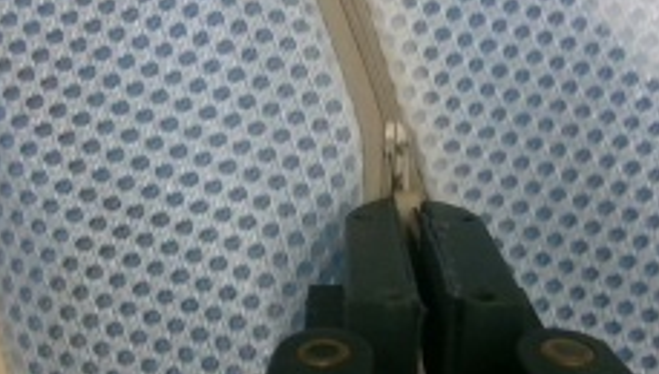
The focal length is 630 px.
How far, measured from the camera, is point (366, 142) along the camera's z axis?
9.4cm

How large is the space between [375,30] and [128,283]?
0.062 metres

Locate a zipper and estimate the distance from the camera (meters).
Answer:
(355, 56), 0.110 meters

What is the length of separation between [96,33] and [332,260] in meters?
0.062

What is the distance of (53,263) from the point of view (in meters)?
0.110

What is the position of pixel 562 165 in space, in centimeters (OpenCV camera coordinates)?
(3.8, -0.4, 10.2)

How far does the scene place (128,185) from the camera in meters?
0.111

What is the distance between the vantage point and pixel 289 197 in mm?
92

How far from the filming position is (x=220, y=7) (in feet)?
0.381

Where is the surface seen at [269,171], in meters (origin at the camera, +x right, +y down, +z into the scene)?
(-0.009, -0.002, 0.093)

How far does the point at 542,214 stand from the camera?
10.0cm

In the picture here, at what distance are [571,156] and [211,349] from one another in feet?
0.217

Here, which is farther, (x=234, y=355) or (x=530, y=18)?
(x=530, y=18)

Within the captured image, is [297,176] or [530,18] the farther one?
[530,18]

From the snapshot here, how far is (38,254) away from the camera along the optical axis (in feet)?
0.364

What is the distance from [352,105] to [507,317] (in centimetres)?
4.1

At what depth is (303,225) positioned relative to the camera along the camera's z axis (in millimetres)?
92
